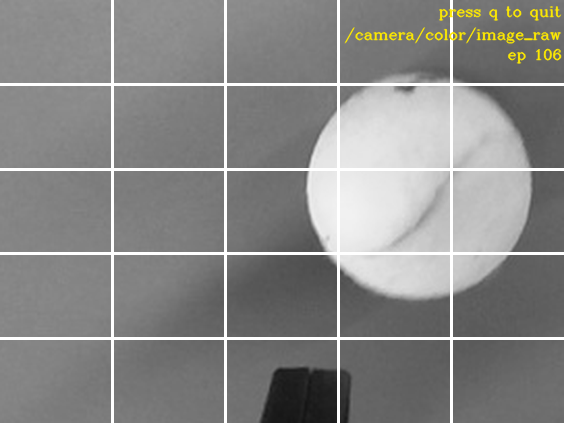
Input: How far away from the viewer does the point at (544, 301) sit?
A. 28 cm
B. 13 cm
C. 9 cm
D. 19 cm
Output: A.
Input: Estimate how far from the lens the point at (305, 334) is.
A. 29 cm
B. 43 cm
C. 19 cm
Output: A.
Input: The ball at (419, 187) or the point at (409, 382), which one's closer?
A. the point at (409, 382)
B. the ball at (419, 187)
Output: B.
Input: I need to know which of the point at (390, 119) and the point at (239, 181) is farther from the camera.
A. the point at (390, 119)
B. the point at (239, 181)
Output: B.
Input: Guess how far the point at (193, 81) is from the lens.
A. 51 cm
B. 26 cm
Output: B.
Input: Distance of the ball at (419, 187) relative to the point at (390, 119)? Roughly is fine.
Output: 2 cm
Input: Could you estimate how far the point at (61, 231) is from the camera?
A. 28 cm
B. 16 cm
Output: A.
